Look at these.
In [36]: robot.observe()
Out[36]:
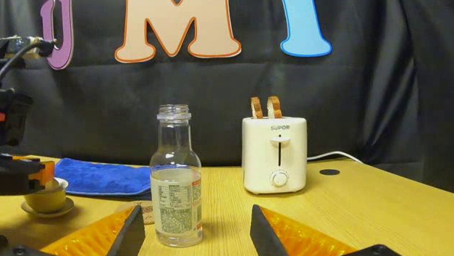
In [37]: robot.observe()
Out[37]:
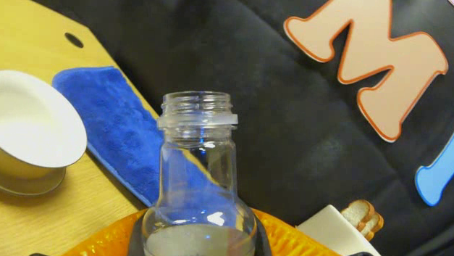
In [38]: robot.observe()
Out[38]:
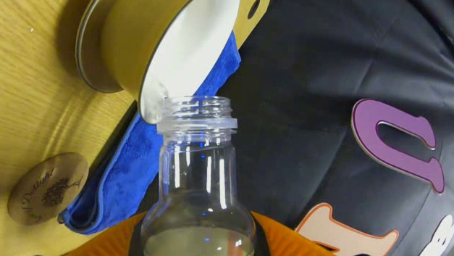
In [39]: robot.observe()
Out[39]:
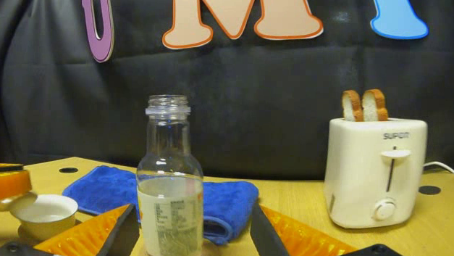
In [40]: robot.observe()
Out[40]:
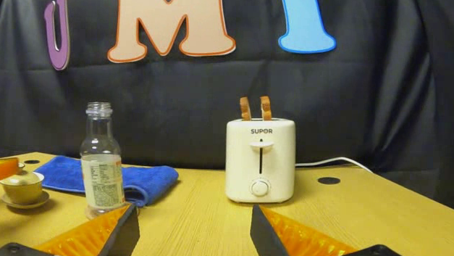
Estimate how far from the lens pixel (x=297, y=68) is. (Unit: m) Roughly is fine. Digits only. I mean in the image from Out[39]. 0.46
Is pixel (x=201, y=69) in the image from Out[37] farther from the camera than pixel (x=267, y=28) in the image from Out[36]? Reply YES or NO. NO
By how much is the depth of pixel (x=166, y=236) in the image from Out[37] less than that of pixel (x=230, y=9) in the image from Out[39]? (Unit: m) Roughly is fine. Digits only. 0.36
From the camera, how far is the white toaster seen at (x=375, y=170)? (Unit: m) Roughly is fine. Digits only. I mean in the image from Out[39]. 0.26
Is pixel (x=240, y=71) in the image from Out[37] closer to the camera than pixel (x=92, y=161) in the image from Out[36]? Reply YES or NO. YES
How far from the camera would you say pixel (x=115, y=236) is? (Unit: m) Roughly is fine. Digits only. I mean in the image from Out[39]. 0.10
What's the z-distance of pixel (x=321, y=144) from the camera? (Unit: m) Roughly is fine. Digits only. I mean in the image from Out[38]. 0.49
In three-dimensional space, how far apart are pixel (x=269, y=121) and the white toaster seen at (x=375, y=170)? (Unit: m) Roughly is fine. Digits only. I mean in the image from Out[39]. 0.28
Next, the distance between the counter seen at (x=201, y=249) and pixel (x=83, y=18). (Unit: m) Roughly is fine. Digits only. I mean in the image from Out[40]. 0.81
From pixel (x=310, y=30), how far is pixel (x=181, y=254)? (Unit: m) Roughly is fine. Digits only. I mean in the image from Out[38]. 0.58
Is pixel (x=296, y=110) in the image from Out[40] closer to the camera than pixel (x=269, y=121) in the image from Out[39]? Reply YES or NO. NO
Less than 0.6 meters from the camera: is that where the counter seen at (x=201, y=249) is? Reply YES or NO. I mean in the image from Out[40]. YES
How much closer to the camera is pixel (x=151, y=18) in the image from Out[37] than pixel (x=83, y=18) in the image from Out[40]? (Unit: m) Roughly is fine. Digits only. 0.12
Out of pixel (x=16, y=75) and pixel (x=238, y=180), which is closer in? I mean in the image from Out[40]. pixel (x=238, y=180)
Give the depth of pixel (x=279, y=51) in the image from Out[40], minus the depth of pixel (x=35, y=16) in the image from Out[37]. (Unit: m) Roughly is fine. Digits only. 0.27
